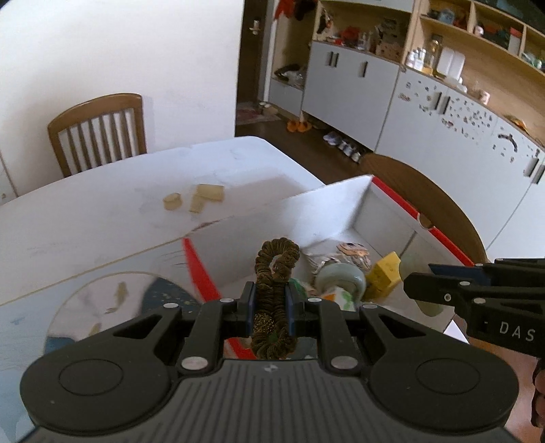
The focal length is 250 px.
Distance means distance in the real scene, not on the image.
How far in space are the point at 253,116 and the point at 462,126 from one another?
2.132 meters

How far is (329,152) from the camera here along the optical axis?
2.320 meters

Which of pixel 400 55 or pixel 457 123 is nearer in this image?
pixel 457 123

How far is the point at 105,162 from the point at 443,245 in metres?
1.317

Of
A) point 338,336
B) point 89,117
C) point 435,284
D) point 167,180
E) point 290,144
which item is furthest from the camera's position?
point 290,144

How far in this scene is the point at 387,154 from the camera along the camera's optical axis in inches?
74.54

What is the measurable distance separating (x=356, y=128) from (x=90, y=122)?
2.022 meters

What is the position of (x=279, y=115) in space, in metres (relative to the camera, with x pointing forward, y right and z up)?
(2.795, 0.111, 1.317)

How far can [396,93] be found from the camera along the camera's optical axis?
1.585 metres

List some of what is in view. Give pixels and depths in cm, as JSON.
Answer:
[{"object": "white table", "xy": [102, 211], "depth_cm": 39.3}, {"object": "brown hair scrunchie", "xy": [274, 273], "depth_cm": 16.0}, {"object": "yellow block", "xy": [385, 269], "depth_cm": 27.6}, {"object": "round printed mat", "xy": [119, 300], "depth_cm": 28.5}, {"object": "wooden chair", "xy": [99, 133], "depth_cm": 93.3}]

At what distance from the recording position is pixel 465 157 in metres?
1.325

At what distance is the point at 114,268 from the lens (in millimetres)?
318

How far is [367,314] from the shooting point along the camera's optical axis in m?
0.089

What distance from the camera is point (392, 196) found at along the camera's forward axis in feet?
1.101

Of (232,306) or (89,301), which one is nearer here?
(232,306)

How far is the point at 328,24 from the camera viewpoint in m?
1.902

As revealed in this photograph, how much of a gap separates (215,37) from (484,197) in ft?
6.242

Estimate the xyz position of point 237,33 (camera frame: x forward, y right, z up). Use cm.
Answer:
(100.8, -16.3, 97.5)
